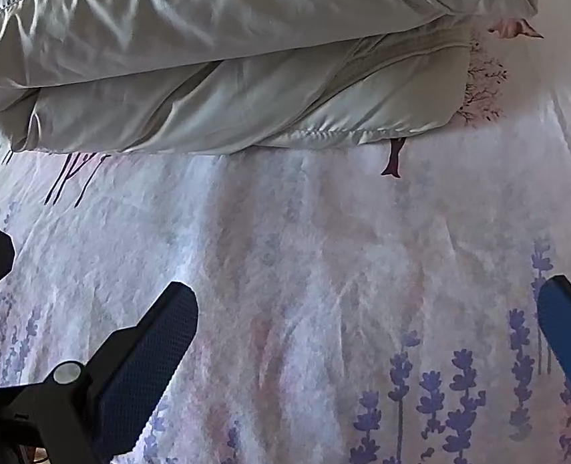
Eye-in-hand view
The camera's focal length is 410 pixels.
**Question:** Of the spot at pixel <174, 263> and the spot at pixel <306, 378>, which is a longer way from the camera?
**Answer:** the spot at pixel <174, 263>

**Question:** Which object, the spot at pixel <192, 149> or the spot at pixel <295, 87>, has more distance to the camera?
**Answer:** the spot at pixel <192, 149>

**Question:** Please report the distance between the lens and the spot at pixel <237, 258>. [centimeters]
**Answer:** 18.2 cm

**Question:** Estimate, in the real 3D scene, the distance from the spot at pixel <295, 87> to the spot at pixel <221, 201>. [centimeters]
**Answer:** 6.5 cm

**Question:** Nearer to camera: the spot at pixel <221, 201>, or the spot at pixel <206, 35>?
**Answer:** the spot at pixel <206, 35>

